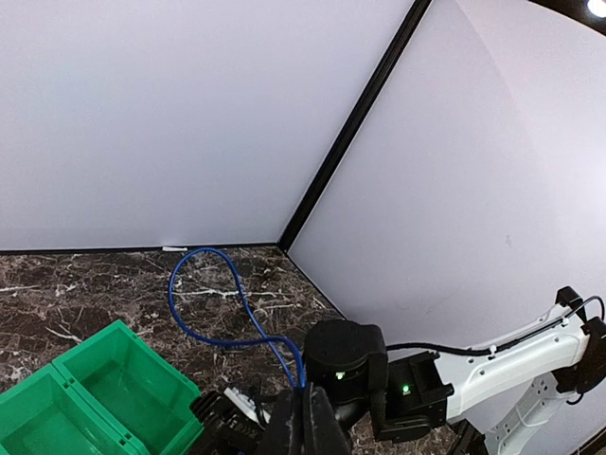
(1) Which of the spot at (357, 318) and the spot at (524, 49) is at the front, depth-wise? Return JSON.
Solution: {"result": "spot at (524, 49)"}
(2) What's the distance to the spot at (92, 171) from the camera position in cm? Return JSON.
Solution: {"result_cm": 49.4}
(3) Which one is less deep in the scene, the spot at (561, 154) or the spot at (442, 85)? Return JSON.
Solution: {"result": "spot at (561, 154)"}
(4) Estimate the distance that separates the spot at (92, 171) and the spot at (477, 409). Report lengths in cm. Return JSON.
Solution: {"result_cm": 97.9}
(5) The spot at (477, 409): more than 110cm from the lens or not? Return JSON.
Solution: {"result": false}
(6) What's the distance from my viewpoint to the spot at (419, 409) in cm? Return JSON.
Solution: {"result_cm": 25.9}
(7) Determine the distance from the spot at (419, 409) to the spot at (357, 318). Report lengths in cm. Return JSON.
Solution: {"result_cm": 60.9}
